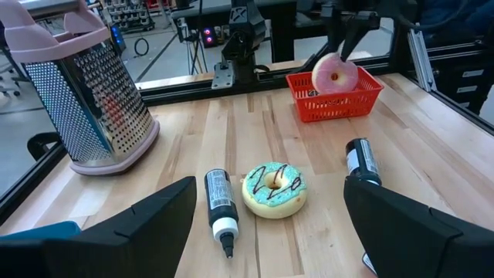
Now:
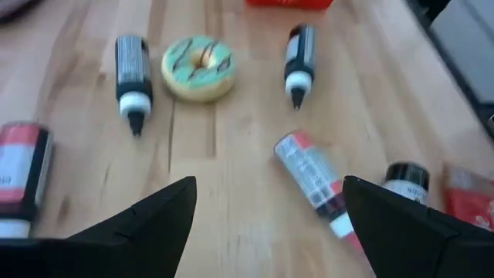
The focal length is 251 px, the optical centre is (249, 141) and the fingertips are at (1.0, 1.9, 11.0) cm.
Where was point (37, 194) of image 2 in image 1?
out of view
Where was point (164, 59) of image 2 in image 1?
[244, 184]
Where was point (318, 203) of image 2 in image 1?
out of view
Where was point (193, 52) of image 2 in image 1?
[267, 177]
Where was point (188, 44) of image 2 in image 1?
[262, 170]
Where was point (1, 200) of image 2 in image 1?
out of view
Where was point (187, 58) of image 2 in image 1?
[263, 181]
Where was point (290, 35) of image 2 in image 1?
[347, 149]
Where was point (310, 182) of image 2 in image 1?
out of view
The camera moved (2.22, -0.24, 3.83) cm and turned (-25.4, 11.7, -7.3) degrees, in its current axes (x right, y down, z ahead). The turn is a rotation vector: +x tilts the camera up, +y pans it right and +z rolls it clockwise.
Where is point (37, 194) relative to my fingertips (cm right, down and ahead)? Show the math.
Match in image 1: out of view, so can't triangulate
Depth by eye: about 19.6 cm
Right of the camera: about -16.8 cm
Down from the camera: about 4.2 cm
From the fingertips = (right, down, depth) - fingertips = (-16.8, 4.2, 19.6) - (1.0, 1.9, 11.0) = (-17.8, 2.3, 8.6) cm
If I closed now, would that point be between the fingertips? no
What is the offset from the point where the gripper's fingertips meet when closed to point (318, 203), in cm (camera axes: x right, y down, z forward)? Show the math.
Match in image 1: out of view, so can't triangulate
Depth by eye: about 20.8 cm
Right of the camera = (x - centre x) * depth / focal length = (318 - 249) * 20.8 / 251 = 5.7 cm
Down from the camera = (y - centre y) * depth / focal length = (203 - 141) * 20.8 / 251 = 5.1 cm
From the fingertips = (right, down, depth) - fingertips = (5.7, 5.1, 20.8) - (1.0, 1.9, 11.0) = (4.7, 3.2, 9.8) cm
If I closed now, would that point be between the fingertips? no
